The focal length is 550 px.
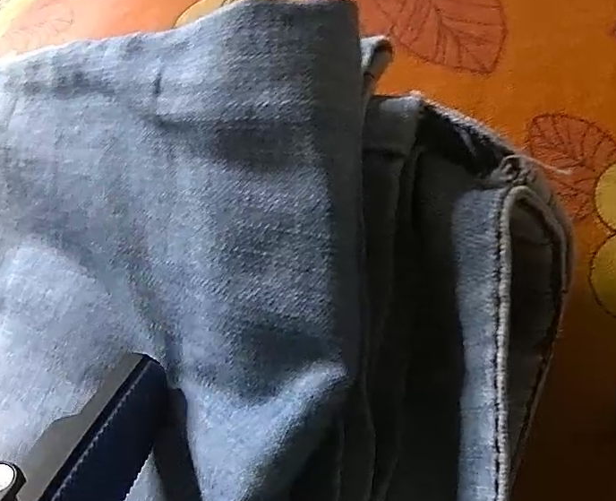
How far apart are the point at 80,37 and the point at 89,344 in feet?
0.741

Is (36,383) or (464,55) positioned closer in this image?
(36,383)

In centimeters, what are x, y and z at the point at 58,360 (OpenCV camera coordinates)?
(-6.3, 2.8, 12.7)

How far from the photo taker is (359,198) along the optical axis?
0.098 meters

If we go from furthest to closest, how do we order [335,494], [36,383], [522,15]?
[522,15]
[36,383]
[335,494]

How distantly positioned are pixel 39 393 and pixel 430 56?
15.9cm

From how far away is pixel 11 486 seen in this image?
0.237 ft

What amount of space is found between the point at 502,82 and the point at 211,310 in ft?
0.387

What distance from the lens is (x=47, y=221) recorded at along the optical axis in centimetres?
14.1

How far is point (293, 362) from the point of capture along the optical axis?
0.308ft

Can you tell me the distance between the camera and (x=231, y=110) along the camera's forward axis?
0.334 ft

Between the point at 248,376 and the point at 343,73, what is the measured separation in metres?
0.058

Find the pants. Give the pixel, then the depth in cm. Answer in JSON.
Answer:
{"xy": [224, 288], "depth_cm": 10.1}

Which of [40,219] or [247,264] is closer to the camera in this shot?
[247,264]

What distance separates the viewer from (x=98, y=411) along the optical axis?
0.094 meters

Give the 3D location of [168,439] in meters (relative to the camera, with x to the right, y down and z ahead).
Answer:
(-0.030, 0.040, 0.109)

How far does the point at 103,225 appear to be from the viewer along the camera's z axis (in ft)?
0.418

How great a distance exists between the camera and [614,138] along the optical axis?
0.451 ft
